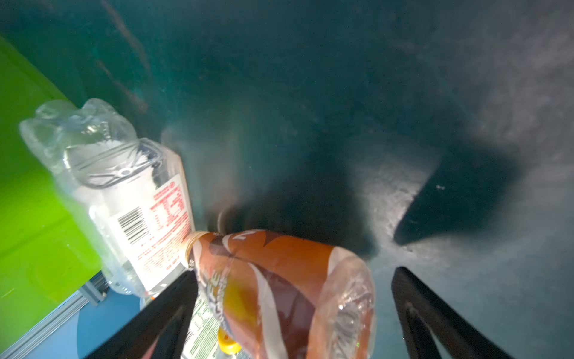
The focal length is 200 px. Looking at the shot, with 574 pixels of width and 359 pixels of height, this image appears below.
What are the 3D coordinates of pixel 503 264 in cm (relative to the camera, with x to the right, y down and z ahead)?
(8.8, 3.8, 8.2)

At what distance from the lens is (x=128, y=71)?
14.5 cm

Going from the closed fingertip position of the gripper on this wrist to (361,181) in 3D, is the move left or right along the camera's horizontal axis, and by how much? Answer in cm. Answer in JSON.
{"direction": "right", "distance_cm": 3.6}

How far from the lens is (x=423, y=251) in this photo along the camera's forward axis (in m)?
0.097

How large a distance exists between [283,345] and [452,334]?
0.054 m

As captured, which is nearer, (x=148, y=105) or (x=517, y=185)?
(x=517, y=185)

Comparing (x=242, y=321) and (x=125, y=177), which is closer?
(x=242, y=321)

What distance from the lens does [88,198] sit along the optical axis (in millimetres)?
124

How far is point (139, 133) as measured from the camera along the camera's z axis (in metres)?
0.178

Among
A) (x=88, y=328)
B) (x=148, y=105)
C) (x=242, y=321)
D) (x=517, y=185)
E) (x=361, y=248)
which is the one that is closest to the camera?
(x=517, y=185)

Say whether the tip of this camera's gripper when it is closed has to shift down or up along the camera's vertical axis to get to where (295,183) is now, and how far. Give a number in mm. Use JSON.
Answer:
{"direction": "up", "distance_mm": 40}

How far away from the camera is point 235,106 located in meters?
0.112

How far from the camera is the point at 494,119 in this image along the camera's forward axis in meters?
0.064

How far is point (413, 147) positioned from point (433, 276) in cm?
6.7

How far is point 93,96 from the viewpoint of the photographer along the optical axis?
0.619 feet

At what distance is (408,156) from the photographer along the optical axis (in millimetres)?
81

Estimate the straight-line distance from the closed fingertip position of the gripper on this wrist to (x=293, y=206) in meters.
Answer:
0.041

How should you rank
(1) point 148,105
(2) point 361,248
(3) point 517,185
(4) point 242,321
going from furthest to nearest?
(1) point 148,105, (2) point 361,248, (4) point 242,321, (3) point 517,185

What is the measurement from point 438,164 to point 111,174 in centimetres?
18.3

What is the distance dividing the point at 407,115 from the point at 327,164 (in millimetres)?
39

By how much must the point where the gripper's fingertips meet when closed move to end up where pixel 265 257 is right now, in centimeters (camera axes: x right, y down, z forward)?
(-1.0, -0.6, 0.8)

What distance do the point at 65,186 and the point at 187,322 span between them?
13.0cm

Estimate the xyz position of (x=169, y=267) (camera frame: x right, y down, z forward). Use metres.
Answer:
(-0.109, 0.089, 0.185)

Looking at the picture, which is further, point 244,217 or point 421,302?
point 244,217

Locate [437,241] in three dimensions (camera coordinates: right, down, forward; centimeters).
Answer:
(6.8, 3.3, 9.1)

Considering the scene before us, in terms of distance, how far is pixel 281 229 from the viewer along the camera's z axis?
0.143m

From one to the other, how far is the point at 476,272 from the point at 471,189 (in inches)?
1.61
